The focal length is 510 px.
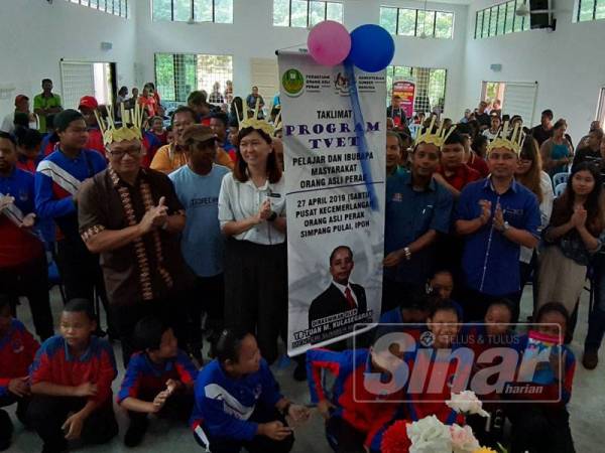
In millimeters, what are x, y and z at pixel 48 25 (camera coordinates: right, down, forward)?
(-4064, -3224, 8188)

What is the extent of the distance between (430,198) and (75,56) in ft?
29.4

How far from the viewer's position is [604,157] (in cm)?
471

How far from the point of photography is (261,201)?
2.41 metres

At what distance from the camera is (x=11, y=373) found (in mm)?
2436

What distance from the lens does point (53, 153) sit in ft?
9.06

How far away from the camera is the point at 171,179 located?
2643mm

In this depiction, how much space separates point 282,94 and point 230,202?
1.98 ft

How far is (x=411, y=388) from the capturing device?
6.97ft

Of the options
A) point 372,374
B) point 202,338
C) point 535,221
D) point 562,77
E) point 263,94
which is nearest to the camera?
point 372,374

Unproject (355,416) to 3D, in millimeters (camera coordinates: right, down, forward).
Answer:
(226, 811, 2180)

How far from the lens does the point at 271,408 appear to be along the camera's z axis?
2.29 meters

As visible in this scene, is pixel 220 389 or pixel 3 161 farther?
pixel 3 161

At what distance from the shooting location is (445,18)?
1560 cm

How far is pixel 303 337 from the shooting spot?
94.2 inches

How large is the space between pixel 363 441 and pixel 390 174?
1.40 metres

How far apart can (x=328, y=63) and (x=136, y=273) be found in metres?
1.24

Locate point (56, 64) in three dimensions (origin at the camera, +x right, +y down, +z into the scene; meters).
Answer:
(-4.17, -2.75, 8.68)

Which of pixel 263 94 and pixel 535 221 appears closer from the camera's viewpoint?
pixel 535 221

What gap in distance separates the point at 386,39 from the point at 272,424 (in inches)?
66.9

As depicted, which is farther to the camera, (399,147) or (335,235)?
(399,147)

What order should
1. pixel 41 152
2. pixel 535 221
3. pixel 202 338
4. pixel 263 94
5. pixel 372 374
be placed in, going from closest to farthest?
1. pixel 372 374
2. pixel 535 221
3. pixel 202 338
4. pixel 41 152
5. pixel 263 94

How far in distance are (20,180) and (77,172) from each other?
294mm
